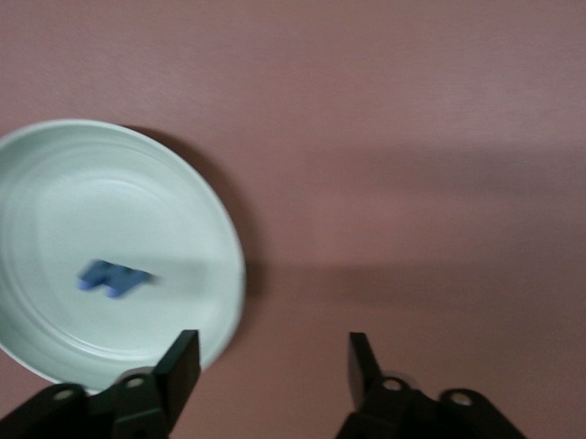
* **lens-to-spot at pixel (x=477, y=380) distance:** 281 millimeters.
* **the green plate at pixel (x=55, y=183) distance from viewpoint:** 247 millimeters.
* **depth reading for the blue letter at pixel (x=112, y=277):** 244 millimeters.
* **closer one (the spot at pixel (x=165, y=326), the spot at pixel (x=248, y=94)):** The spot at pixel (x=248, y=94).
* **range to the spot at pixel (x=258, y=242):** 258 millimeters.
